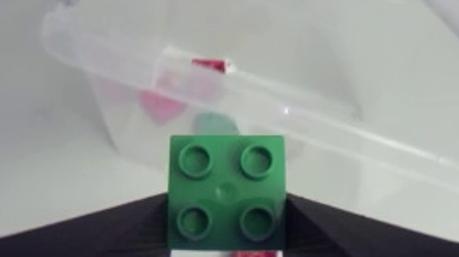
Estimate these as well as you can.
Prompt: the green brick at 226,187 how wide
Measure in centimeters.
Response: 3.1 cm.

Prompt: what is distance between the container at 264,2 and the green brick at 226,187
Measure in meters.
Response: 0.260 m.

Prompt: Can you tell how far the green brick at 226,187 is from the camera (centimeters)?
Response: 10.3 cm.

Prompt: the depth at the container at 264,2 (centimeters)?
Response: 33.7 cm.

